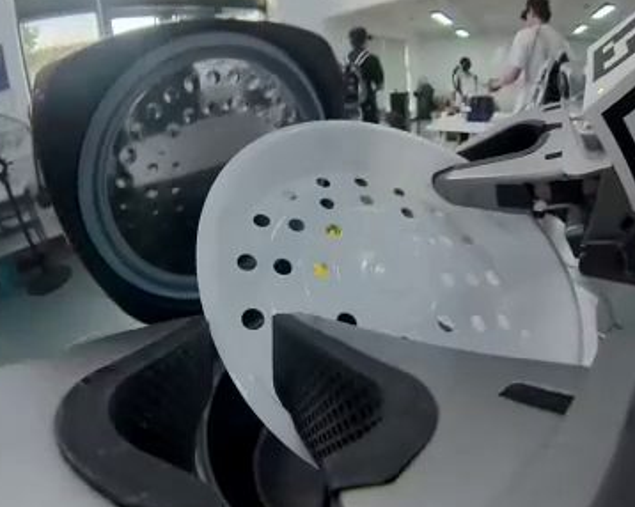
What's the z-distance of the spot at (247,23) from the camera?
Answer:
141 millimeters
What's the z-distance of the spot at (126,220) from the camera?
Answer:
156 millimeters
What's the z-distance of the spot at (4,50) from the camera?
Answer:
861 millimeters
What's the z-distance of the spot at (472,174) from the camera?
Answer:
173 millimeters
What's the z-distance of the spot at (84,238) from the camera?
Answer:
134 millimeters
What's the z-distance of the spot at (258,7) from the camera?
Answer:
3045 millimeters
